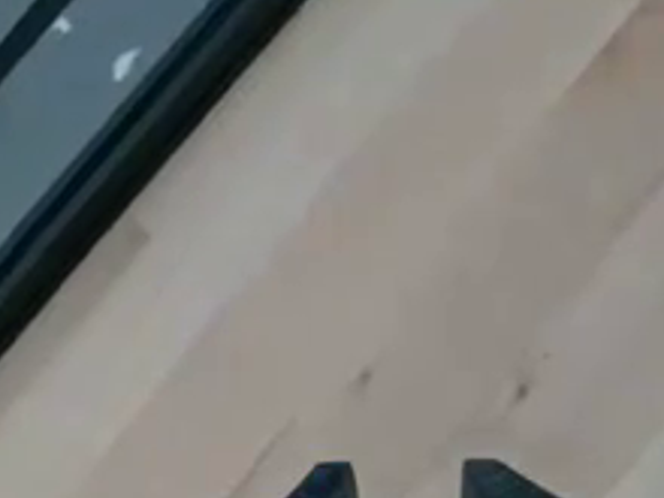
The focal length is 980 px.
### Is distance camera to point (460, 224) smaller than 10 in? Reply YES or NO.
NO.

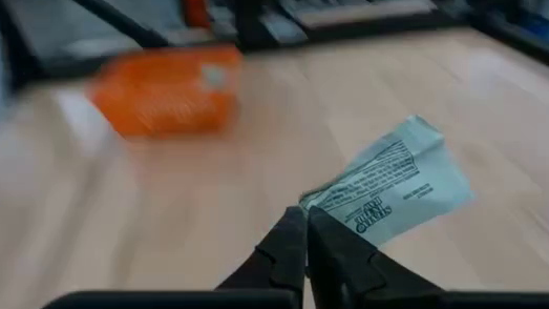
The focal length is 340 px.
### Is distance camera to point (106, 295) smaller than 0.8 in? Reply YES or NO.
NO.

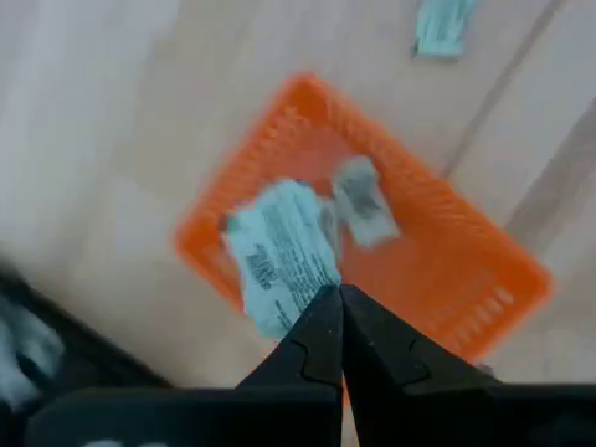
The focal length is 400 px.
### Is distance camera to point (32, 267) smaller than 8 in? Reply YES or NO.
NO.

